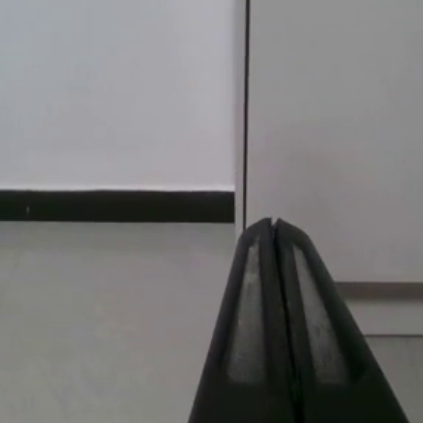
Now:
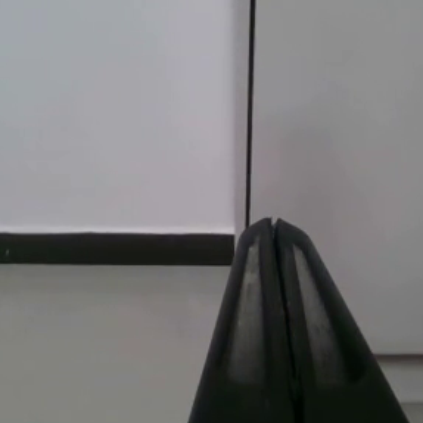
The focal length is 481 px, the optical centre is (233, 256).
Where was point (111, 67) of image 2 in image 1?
[126, 32]
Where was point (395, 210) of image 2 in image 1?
[368, 135]
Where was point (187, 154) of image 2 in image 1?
[192, 112]
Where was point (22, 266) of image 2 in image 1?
[42, 221]
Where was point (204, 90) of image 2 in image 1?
[207, 53]
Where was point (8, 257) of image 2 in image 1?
[29, 212]
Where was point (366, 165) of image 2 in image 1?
[342, 94]
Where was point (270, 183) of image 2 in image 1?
[264, 111]
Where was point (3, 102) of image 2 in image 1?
[30, 65]
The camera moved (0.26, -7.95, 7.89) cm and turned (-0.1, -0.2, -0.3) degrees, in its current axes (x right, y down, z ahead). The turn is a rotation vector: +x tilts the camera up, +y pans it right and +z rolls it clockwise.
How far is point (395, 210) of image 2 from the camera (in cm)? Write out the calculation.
Same point in image 1: (368, 135)
Lens distortion: small
Corrected for the turn = (368, 135) rotated by (0.1, 0.2, 0.3) degrees = (371, 135)
Shift in y = 135 - 210 = -75 px
Pixels from centre = 135 - 256 = -121 px
Depth = (focal length * move down - pixels from centre * move ahead) / shift = (481 * (-7.95) - (-121) * 7.89) / (-75) = (-3823.95 - (-954.69)) / (-75) = -2869.26 / (-75) = 38.3 cm
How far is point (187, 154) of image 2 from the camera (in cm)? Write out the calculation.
Same point in image 1: (192, 112)
Lens distortion: small
Corrected for the turn = (192, 112) rotated by (0.1, 0.2, 0.3) degrees = (194, 111)
Shift in y = 111 - 154 = -43 px
Pixels from centre = 111 - 256 = -145 px
Depth = (focal length * move down - pixels from centre * move ahead) / shift = (481 * (-7.95) - (-145) * 7.89) / (-43) = (-3823.95 - (-1144.05)) / (-43) = -2679.9 / (-43) = 62.3 cm
